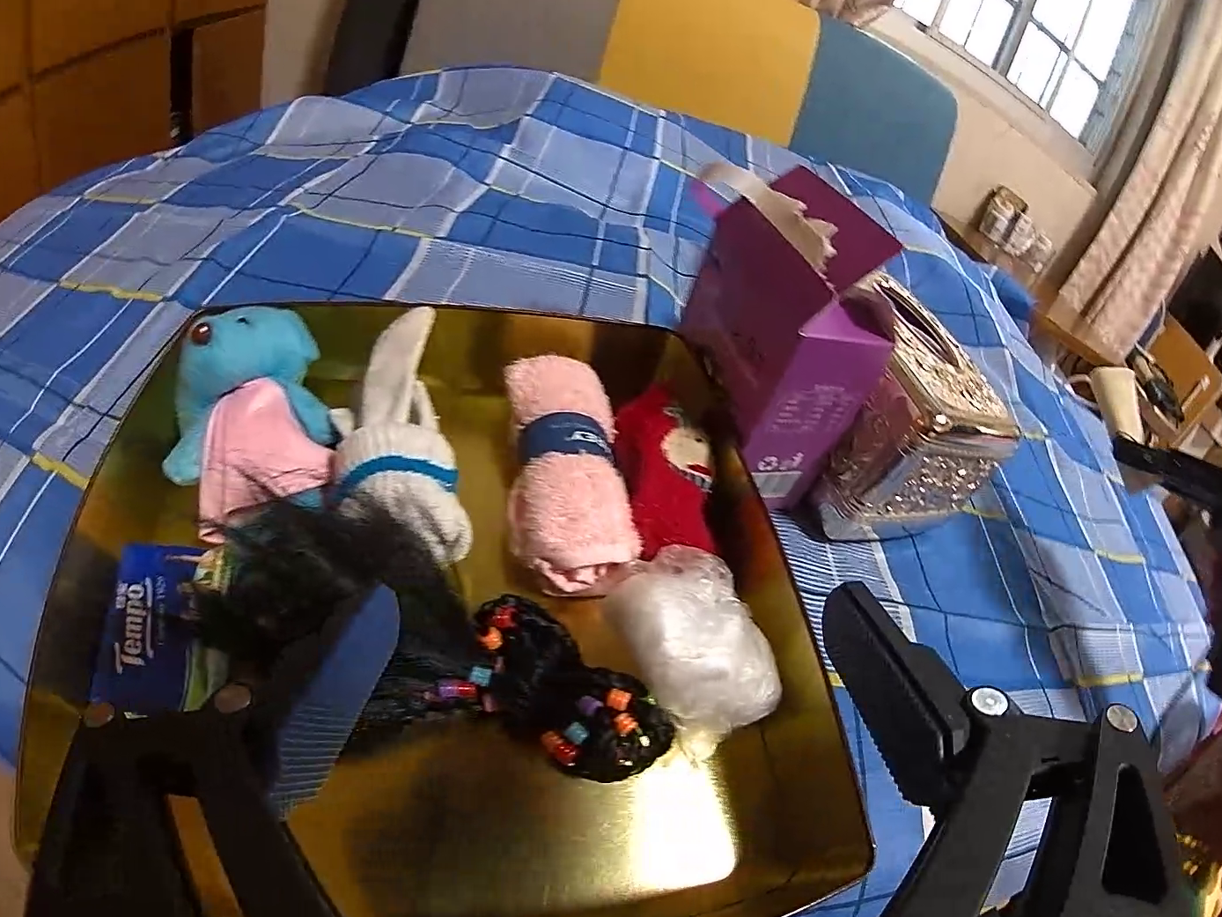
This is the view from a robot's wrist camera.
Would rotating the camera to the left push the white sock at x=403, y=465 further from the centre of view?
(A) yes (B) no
B
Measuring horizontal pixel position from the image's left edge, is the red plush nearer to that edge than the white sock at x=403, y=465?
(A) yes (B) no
B
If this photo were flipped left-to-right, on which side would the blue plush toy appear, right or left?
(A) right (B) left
A
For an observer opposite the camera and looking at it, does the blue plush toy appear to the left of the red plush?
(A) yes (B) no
B
